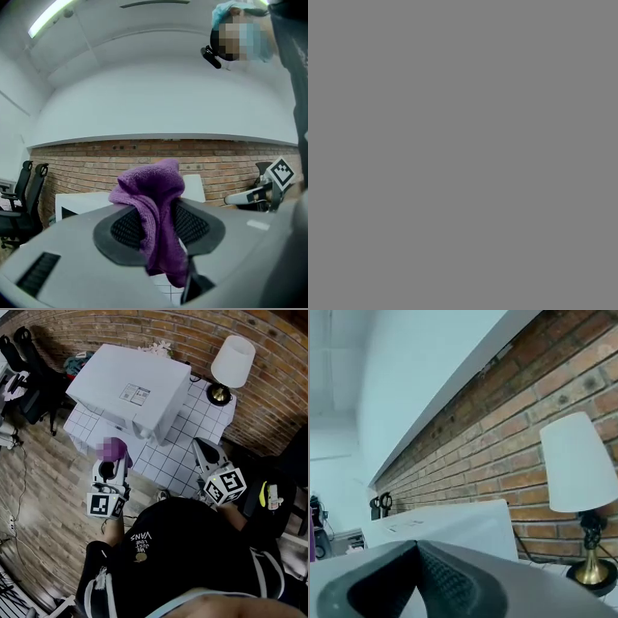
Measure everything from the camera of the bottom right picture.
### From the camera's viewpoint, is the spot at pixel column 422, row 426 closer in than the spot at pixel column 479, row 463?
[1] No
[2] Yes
1

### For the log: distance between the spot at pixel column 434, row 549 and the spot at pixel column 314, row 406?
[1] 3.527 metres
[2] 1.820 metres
1

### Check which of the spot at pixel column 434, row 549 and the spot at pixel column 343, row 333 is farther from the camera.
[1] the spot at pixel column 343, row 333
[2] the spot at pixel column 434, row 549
1

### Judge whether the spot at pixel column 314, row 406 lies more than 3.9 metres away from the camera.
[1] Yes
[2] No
2

